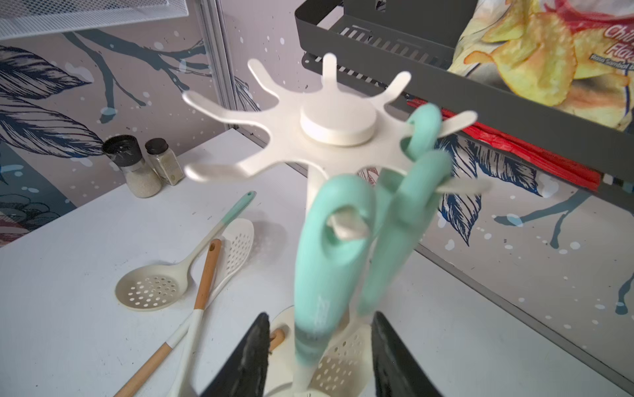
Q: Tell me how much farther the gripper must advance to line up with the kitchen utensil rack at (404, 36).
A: Around 313 millimeters.
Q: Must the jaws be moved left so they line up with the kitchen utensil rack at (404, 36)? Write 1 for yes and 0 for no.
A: 0
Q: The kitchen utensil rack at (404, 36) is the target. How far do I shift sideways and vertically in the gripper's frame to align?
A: Right 118 millimeters and up 136 millimeters.
